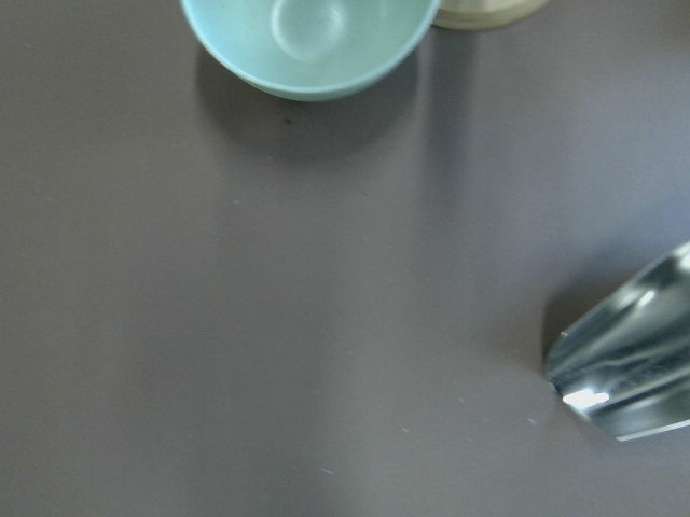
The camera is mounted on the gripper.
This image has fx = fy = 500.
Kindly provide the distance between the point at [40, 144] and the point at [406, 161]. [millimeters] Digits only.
224
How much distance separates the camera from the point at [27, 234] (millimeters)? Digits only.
302
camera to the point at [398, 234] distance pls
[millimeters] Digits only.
301
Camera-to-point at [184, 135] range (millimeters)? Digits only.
305
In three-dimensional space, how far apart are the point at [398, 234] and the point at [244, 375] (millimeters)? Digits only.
125
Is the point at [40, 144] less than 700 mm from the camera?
yes
